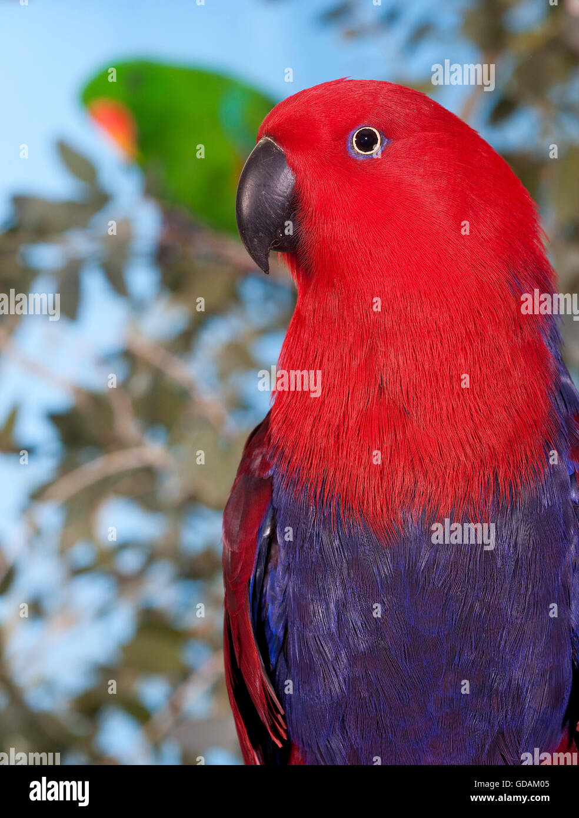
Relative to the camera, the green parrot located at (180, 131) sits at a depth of forty-seven centimetres.
